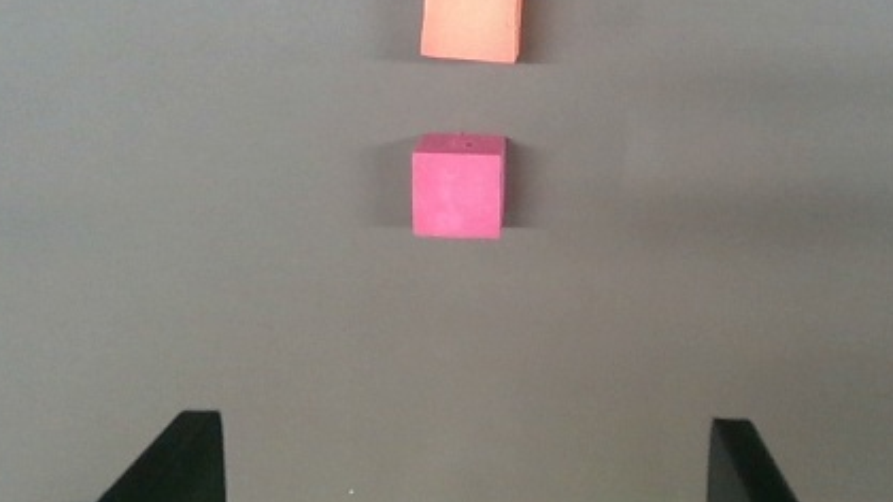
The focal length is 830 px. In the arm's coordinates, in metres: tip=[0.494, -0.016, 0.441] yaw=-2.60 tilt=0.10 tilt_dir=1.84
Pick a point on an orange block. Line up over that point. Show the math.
Orange block: pixel (473, 1)
Going straight down, the gripper lands at: (521, 126)
Gap right in the picture: about -0.028 m
Gap up in the picture: about 0.091 m
Picture right, in the arm's axes = (cos(yaw), sin(yaw)) = (cos(-2.60), sin(-2.60)) = (-0.857, -0.516)
Picture up, in the arm's axes = (-sin(yaw), cos(yaw)) = (0.516, -0.857)
Move = gap right * picture right + gap up * picture up = -0.028 * (-0.857, -0.516) + 0.091 * (0.516, -0.857) = (0.071, -0.064) m
New position = tip + move = (0.494, -0.016) + (0.071, -0.064) = (0.565, -0.080) m
Length of the move = sqrt(0.071^2 + (-0.064)^2) = 0.096 m
Already lined up (within 0.02 m)? 0.096 >= 0.02, so no
